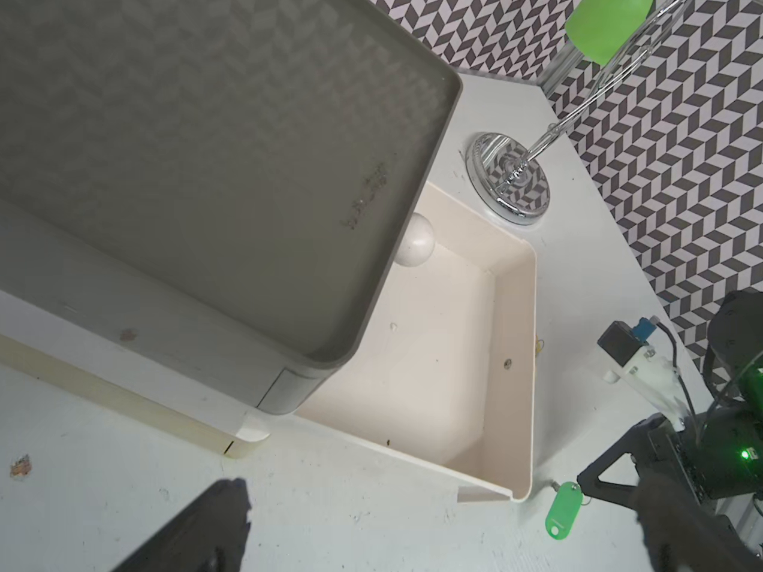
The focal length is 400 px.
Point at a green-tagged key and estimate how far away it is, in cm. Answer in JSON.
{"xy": [567, 504], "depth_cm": 38.4}
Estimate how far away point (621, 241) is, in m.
0.70
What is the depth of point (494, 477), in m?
0.35
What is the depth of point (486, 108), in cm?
68.0
